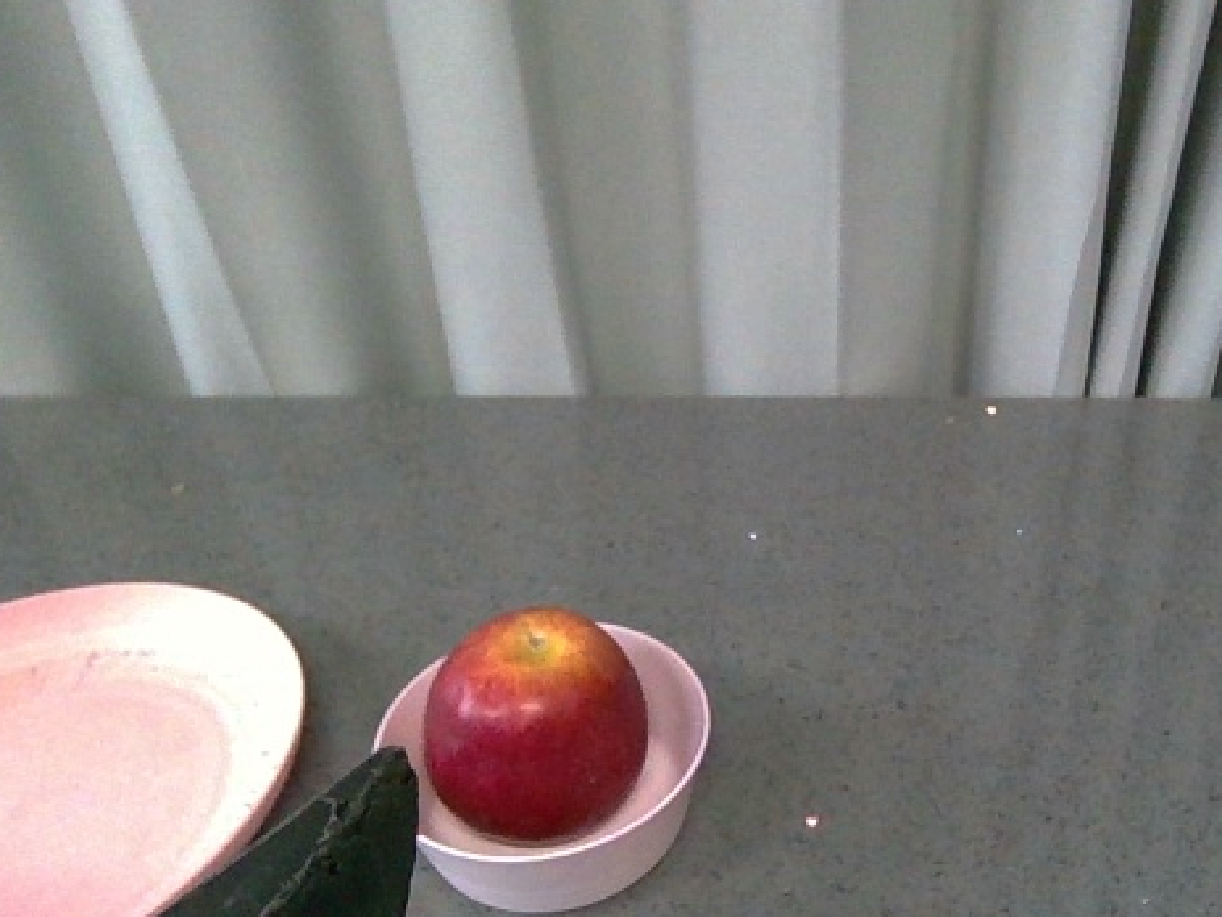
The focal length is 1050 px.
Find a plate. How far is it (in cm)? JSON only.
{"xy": [111, 728], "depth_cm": 43.7}
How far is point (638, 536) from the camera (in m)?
0.57
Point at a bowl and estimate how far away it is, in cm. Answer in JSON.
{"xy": [567, 873], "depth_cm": 34.9}
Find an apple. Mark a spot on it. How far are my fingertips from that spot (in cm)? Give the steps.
Where the fingertips would meet: pixel (846, 778), depth ≈ 10.0 cm
Apple: pixel (538, 707), depth ≈ 34.4 cm
Forward = object depth − fingertip depth = 34.4 − 10.0 = 24.4 cm
Right of the fingertips ≈ -8.2 cm
Down from the fingertips ≈ 3.2 cm
Distance = √(forward² + right² + down²) = √(24.4² + (-8.2)² + 3.2²) = 25.9 cm
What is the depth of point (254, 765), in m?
0.41
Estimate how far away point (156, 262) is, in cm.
67.9
